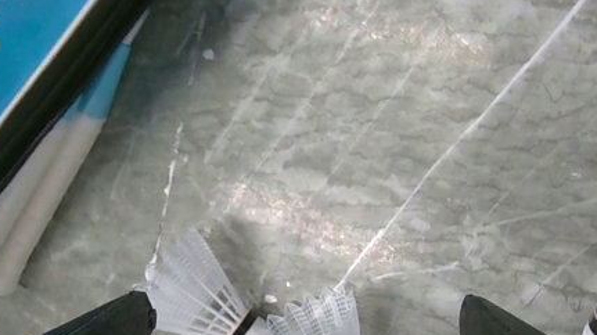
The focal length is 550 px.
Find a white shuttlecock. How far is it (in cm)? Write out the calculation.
Location: (195, 301)
Edge pixels: (166, 331), (232, 283)
Size in the image = √((232 − 166)² + (331 − 283)²) = 82 px
True size ≈ 4.4 cm
Distance = focal length × true size ÷ size in the image = 550 × 4.4 ÷ 82 = 29.5 cm
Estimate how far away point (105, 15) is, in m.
0.25
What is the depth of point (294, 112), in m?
0.29
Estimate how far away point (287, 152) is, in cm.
29.5
